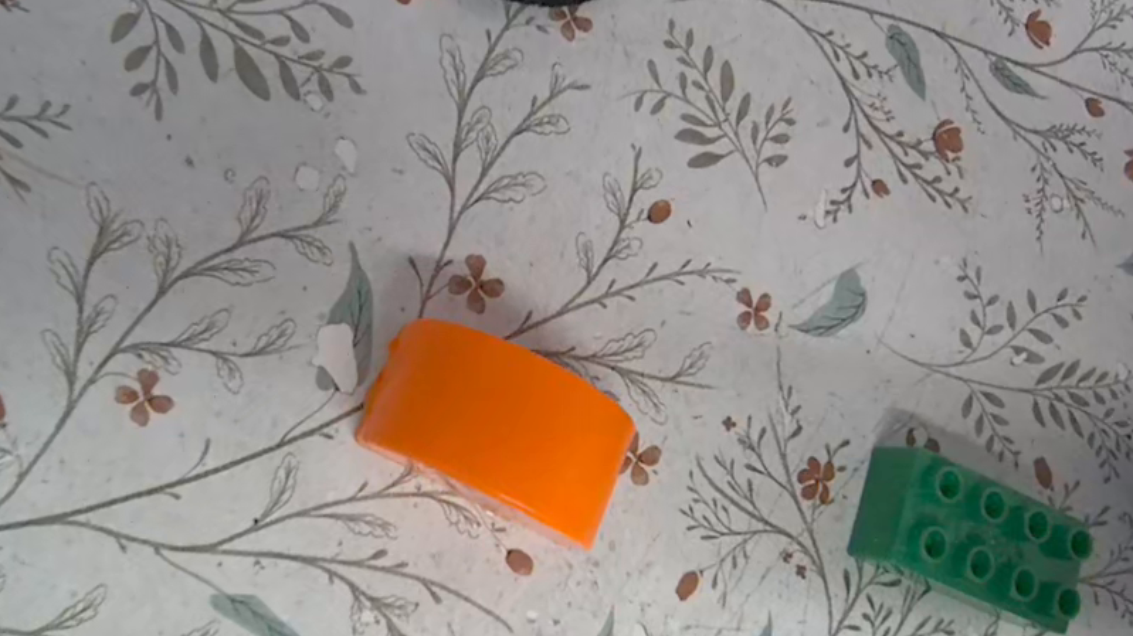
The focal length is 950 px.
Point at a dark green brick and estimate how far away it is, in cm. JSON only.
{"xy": [969, 536], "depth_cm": 26.4}
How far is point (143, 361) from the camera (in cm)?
22.6
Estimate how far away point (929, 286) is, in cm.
29.0
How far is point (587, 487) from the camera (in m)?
0.220
